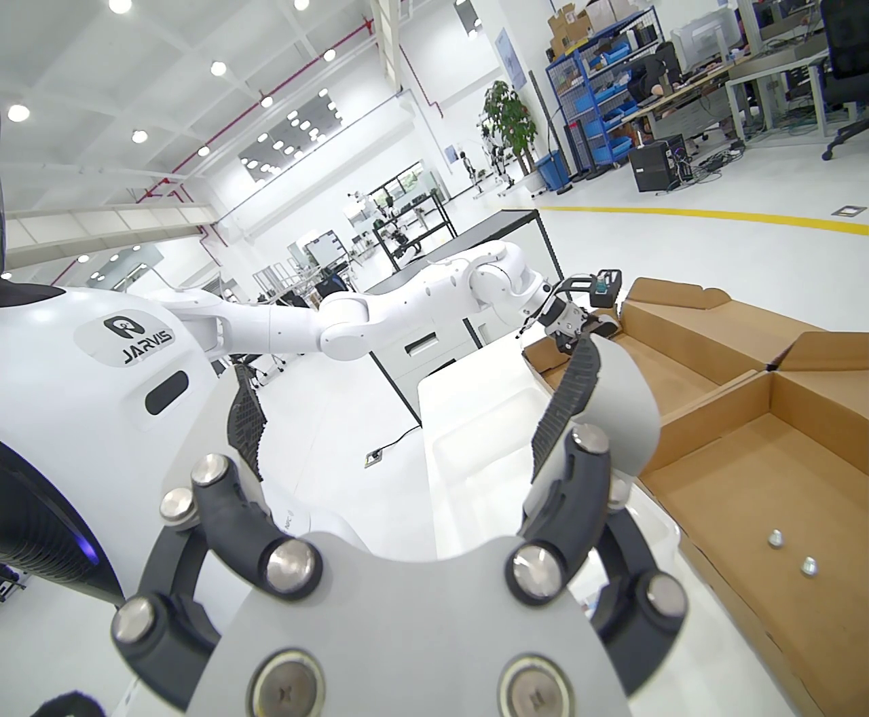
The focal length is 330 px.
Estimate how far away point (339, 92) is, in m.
5.73
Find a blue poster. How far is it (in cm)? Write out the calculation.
Pixel: (506, 55)
Opposite edges: (498, 33), (522, 88)
Size in pixels = sqrt((522 - 498)^2 + (88 - 33)^2) = 60 px
Real size: about 67.5 cm
Depth = focal length * real size / size in pixels = 330 * 67.5 / 60 = 371.2 cm
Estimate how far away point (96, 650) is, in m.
1.90
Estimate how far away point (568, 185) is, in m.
4.49
